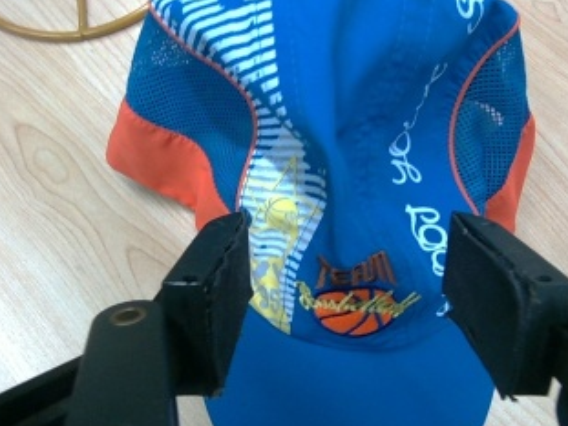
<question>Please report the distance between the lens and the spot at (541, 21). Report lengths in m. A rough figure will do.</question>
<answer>0.23 meters</answer>
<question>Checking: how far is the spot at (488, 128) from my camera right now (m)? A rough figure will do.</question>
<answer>0.16 meters</answer>
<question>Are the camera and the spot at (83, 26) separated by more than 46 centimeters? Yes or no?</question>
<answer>No</answer>
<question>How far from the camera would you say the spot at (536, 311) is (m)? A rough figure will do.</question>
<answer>0.06 meters</answer>
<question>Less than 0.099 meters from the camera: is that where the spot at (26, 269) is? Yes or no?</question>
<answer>No</answer>
